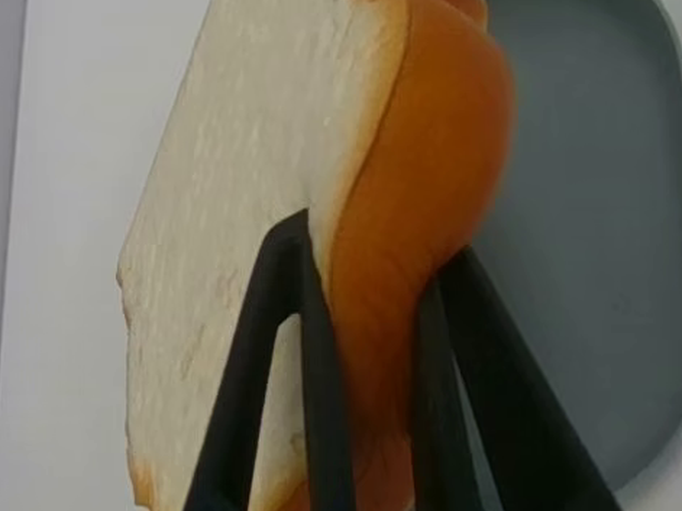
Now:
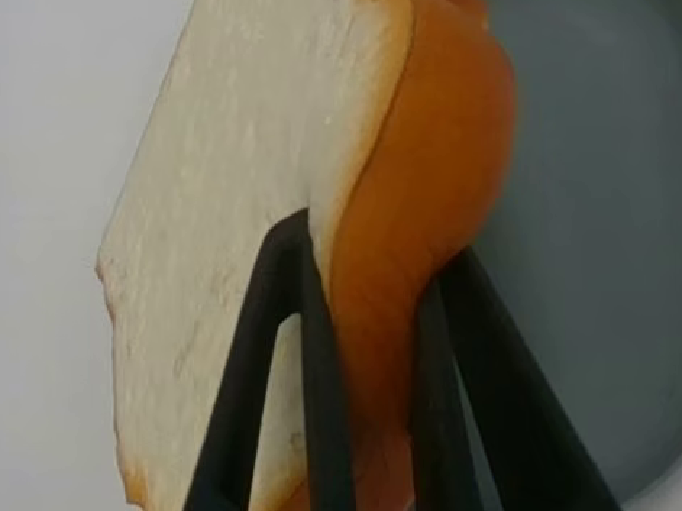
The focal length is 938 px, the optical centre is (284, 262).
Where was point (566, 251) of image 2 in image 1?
[562, 273]
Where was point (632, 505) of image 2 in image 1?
[627, 506]
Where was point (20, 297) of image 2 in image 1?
[60, 317]
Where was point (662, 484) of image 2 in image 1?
[641, 484]
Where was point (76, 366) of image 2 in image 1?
[112, 382]
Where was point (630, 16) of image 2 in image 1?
[617, 63]
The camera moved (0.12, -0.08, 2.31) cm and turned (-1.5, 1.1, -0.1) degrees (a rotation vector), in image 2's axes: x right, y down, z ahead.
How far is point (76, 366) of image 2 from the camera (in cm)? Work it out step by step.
Same point in image 1: (112, 382)
Lens distortion: small
With the camera's turn undone = (112, 382) rotated by (1.5, -1.1, 0.1) degrees = (94, 357)
Disparity in x = 94 - 76 = 18 px
Pixels from centre = 94 - 284 = -190 px
Depth = (focal length × move right - pixels from centre × move ahead) / disparity = (938 × 0.12 - (-190) × 2.31) / 18 = (112.56 - (-438.9)) / 18 = 551.46 / 18 = 30.6 cm
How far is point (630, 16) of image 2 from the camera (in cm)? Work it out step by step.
Same point in image 1: (617, 63)
Lens distortion: small
With the camera's turn undone = (617, 63) rotated by (1.5, -1.1, 0.1) degrees = (599, 39)
Disparity in x = 599 - 630 = -31 px
Pixels from centre = 599 - 284 = 315 px
Depth = (focal length × move right - pixels from centre × move ahead) / disparity = (938 × 0.12 - 315 × 2.31) / (-31) = (112.56 - 727.65) / (-31) = -615.09 / (-31) = 19.8 cm
